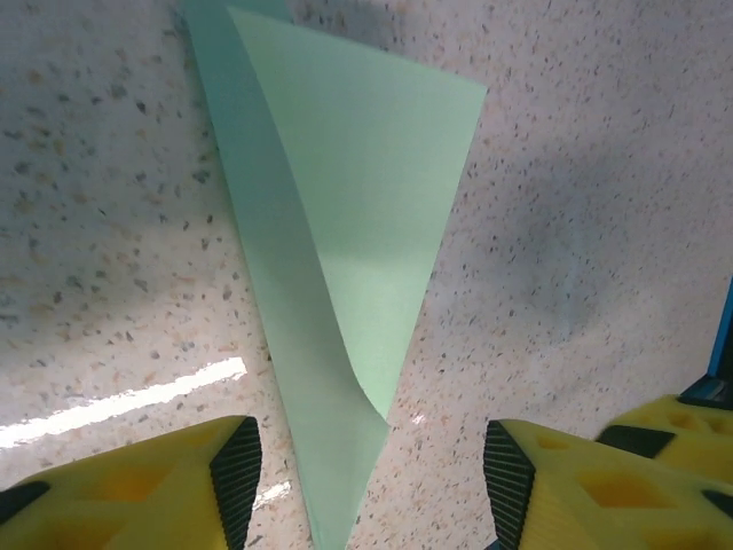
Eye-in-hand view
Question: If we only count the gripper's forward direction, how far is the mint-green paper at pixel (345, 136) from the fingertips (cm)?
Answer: 6.1

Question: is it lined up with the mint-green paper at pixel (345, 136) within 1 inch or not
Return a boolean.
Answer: false

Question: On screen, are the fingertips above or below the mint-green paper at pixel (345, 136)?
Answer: below

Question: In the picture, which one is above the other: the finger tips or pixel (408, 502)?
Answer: the finger tips

